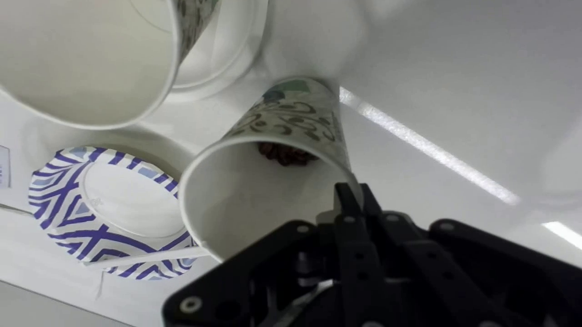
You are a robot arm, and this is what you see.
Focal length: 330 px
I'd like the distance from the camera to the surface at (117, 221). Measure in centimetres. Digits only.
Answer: 33.1
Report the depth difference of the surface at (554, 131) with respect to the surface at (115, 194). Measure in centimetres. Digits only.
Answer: -6.8
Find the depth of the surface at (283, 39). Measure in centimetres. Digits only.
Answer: 22.2
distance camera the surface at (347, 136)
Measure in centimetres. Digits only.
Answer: 25.9
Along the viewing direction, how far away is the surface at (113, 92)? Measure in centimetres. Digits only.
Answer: 15.1
